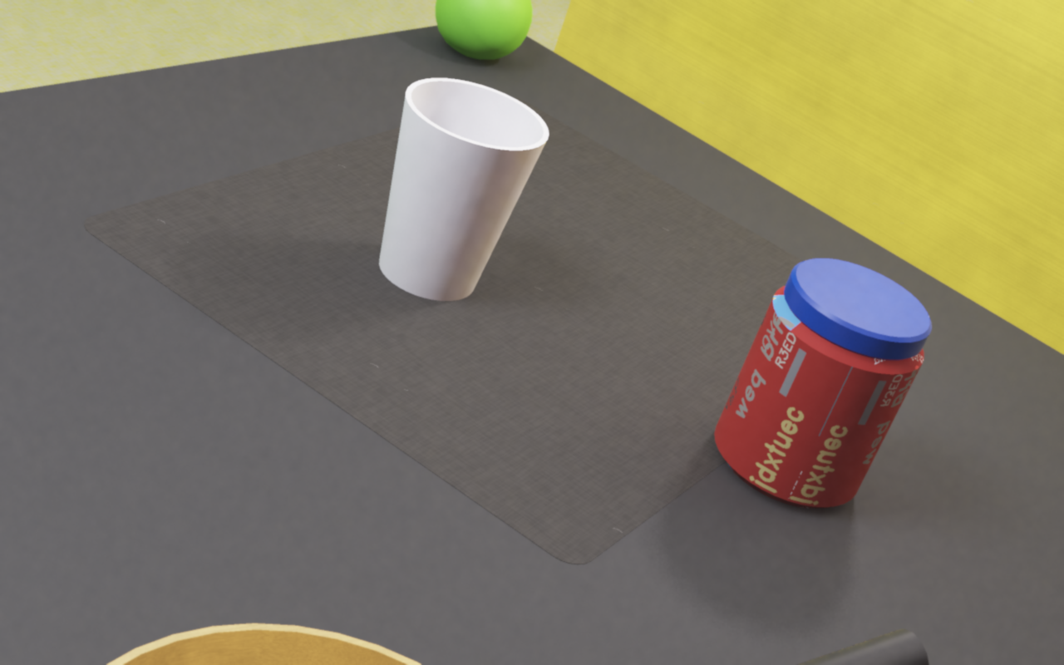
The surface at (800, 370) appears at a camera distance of 879 mm.
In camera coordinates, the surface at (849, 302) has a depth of 884 mm.
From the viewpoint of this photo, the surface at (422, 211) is 957 mm away.
